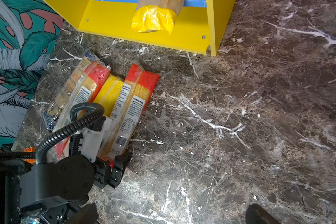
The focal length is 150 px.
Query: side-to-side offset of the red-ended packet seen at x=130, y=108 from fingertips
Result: 10.7 centimetres left
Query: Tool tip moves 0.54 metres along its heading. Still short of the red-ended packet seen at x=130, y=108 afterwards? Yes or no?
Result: no
